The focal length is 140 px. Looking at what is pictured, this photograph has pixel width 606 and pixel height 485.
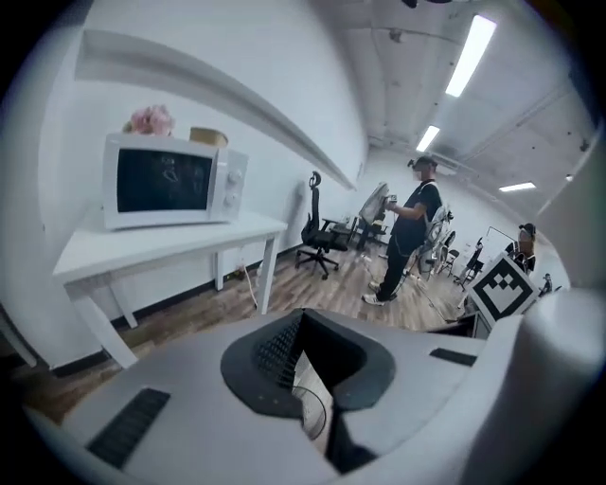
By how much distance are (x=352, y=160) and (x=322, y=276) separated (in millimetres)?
2573

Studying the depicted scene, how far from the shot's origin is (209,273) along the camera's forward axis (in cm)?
104.0

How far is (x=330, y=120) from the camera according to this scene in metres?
1.471

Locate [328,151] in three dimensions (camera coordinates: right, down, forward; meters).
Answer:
(0.343, -1.171, 1.685)

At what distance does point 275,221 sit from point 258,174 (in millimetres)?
666

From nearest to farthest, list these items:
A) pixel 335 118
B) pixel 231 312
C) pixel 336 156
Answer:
pixel 231 312 → pixel 335 118 → pixel 336 156

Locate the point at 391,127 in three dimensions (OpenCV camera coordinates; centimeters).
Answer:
(214.2, -269.9, 254.7)

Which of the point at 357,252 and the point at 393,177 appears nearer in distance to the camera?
the point at 357,252

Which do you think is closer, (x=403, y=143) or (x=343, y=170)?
(x=343, y=170)

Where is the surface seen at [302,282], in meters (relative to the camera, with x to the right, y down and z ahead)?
(0.005, 0.478, 1.547)

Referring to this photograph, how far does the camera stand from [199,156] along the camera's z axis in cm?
32.7

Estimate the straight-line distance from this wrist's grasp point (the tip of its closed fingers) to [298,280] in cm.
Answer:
150.7

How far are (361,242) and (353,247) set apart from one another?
34.9cm

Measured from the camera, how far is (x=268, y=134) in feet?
3.351

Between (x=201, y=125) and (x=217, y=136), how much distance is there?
1.749 feet

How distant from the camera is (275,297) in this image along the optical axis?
1.229 metres

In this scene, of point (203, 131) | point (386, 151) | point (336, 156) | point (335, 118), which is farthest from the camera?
point (386, 151)

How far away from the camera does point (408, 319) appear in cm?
124.6

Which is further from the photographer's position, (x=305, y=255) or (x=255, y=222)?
(x=305, y=255)

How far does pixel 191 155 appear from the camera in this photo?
12.22 inches

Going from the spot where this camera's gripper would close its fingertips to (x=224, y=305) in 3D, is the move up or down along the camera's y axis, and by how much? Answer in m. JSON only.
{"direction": "down", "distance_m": 0.461}

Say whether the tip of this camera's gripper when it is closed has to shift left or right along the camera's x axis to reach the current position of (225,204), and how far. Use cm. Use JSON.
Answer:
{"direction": "left", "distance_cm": 26.8}

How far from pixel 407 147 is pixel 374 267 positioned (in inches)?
140.67

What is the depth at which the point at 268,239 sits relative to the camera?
65.9cm

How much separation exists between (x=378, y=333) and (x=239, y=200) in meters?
0.532

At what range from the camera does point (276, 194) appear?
1.440m

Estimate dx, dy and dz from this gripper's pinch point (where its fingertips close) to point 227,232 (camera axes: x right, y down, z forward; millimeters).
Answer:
(-247, -77, 319)
